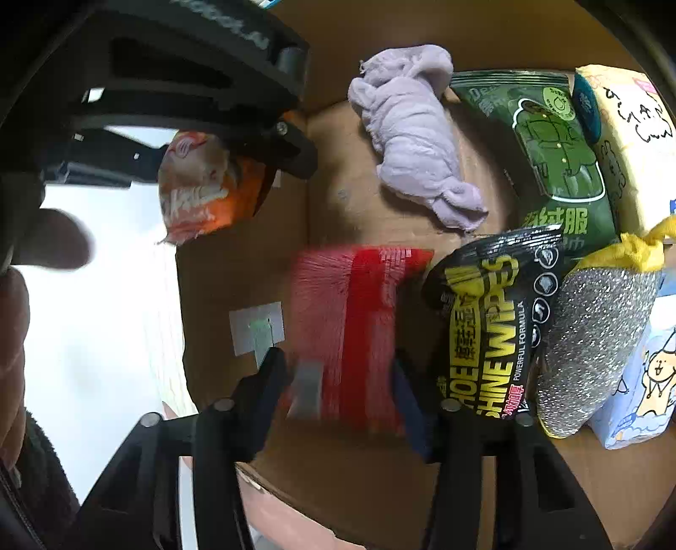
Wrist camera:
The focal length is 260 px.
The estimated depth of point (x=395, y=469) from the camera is 11.6 centimetres.
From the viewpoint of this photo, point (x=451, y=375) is 13.4 centimetres away.
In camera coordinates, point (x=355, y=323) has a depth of 12.9 centimetres.
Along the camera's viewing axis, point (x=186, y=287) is 11.0 centimetres out.
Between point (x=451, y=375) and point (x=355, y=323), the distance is 6.5 centimetres.
